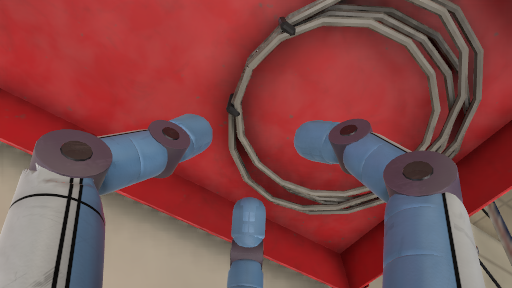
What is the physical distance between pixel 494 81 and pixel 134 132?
0.382 m

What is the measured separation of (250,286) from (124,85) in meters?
0.279

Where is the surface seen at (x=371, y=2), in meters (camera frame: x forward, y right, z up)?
(0.268, 0.114, 0.140)

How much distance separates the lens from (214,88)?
12.50 inches

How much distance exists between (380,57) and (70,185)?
31.1 centimetres

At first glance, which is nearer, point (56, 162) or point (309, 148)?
point (56, 162)

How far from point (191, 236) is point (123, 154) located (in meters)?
0.319

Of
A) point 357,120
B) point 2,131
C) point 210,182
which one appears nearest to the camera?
point 357,120

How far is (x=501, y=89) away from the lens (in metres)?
0.311

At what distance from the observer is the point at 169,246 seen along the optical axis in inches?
13.45

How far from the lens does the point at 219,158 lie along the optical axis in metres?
0.368

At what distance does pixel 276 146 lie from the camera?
0.357 metres

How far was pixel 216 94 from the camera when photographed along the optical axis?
32.1cm

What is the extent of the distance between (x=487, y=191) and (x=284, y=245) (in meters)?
0.260

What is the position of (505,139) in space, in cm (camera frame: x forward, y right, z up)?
(32.6, 29.9, 0.5)

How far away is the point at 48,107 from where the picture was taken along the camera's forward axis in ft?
1.098

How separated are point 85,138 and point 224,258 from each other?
0.339 metres

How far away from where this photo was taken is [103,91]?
1.057ft

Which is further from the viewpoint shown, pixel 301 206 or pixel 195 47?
pixel 301 206

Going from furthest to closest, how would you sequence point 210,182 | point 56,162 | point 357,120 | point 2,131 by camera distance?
point 210,182 → point 2,131 → point 357,120 → point 56,162

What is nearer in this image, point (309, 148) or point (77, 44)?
point (309, 148)

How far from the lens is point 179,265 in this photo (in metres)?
0.330

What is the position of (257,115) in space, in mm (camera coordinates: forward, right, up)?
(334, 2, 35)
